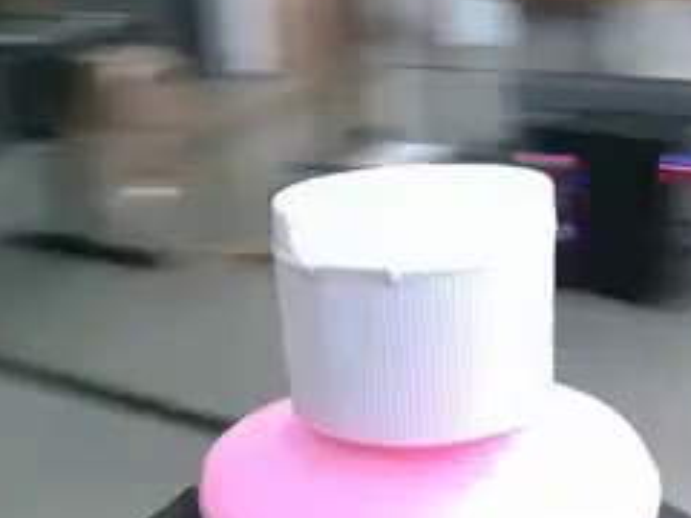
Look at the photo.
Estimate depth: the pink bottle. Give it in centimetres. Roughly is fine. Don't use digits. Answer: Eight centimetres.
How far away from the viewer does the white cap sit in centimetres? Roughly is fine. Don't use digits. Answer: Eight centimetres.
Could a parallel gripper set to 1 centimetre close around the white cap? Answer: No.
